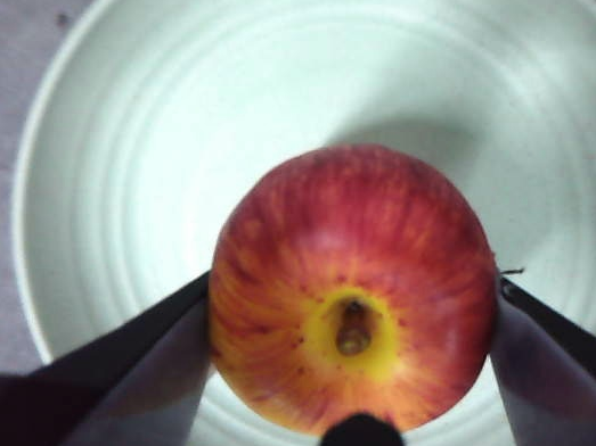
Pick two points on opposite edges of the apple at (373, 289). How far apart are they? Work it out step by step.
Actual size ≈ 6.1 cm
Opposite edges: (210, 295), (493, 285)
Size in the image = √((493 - 210)² + (295 - 285)²) = 283 px
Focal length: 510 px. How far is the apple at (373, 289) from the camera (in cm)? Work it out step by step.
Depth = focal length · actual size / size in the image = 510 · 6.1 / 283 = 11.0 cm
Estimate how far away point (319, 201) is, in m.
0.105
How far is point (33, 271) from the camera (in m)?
0.161
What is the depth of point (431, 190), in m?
0.110
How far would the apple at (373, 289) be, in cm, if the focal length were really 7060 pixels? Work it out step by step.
Depth = focal length · actual size / size in the image = 7060 · 6.1 / 283 = 152.2 cm
